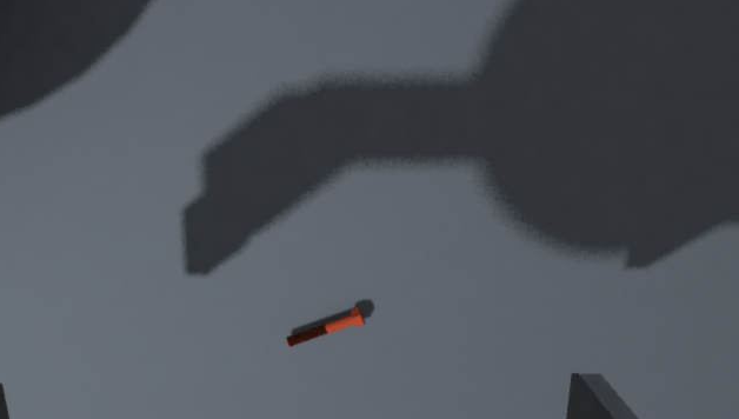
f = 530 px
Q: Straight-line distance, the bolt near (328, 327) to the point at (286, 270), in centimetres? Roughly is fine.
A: 2 centimetres
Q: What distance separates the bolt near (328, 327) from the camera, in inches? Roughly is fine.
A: 6 inches
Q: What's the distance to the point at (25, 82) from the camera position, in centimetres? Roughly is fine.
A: 13 centimetres
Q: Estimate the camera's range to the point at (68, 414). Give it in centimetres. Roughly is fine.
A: 15 centimetres
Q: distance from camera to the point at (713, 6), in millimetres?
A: 133 millimetres
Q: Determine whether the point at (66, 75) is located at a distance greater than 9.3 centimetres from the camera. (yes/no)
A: Yes
